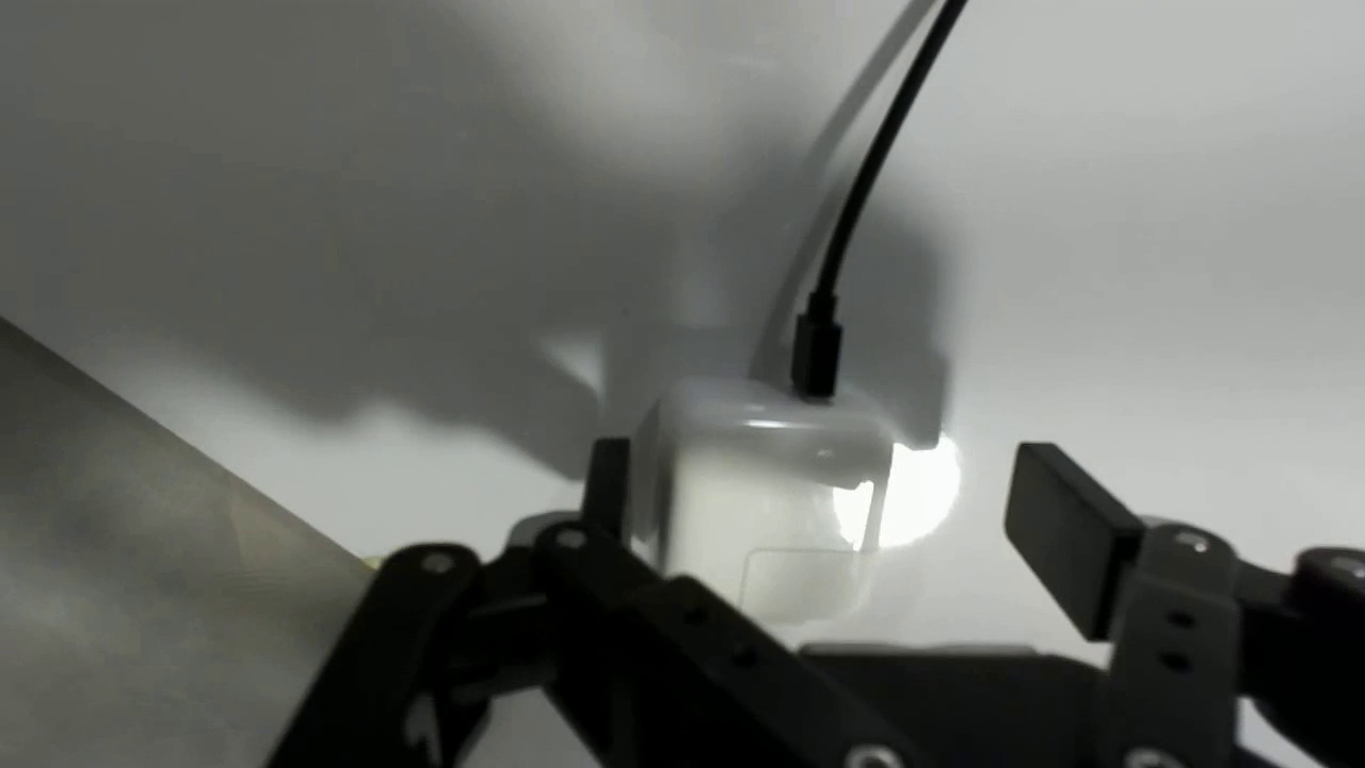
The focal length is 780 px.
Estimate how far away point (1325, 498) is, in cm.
20.2
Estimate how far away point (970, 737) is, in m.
0.08
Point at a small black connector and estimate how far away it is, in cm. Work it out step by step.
Pixel: (817, 329)
Opposite edges: (811, 398), (822, 293)
Span in pixels = √((822 - 811)² + (398 - 293)²) = 106 px
Real span ≈ 2.1 cm
Distance = focal length · real span / span in pixels = 780 · 2.1 / 106 = 15.5 cm
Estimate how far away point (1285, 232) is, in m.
0.18
